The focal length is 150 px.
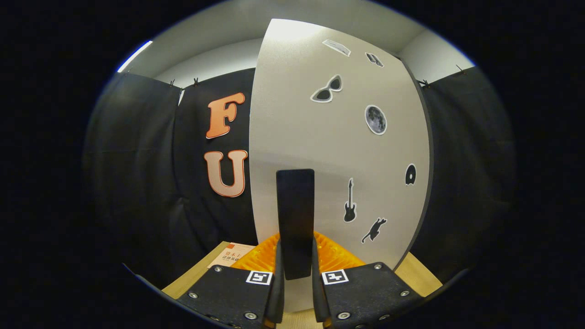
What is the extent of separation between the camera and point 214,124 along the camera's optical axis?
0.794 metres

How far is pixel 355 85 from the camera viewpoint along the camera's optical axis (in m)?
0.166

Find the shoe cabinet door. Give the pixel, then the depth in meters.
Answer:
[292, 137], 0.165 meters

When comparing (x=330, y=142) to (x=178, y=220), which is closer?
(x=330, y=142)

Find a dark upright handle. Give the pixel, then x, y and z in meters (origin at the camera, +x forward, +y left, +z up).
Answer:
(295,219), at (0.137, 0.001, -0.054)

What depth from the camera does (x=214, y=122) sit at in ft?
2.606

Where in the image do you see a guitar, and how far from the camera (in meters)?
(349, 202), 0.180 meters

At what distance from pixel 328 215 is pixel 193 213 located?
3.395 ft

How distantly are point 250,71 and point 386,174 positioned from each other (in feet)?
3.485

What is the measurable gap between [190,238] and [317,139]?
119.9cm

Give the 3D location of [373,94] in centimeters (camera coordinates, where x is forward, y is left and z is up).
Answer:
(16.8, -11.1, 12.5)

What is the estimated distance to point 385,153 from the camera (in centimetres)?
18.1

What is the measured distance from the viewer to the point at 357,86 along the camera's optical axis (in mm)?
166

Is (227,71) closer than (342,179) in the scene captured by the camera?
No

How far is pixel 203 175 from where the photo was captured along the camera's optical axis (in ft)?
2.662

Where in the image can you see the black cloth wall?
(137, 173)

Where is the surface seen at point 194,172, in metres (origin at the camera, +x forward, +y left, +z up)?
(0.816, 0.664, -0.015)

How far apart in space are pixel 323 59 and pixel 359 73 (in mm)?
58

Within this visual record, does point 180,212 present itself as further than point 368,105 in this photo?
Yes

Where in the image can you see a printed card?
[230,256]

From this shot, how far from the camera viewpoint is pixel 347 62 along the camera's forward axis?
0.157 meters

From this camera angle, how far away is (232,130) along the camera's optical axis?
0.779 m

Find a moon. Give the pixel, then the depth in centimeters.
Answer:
[375,119], 17.6 centimeters
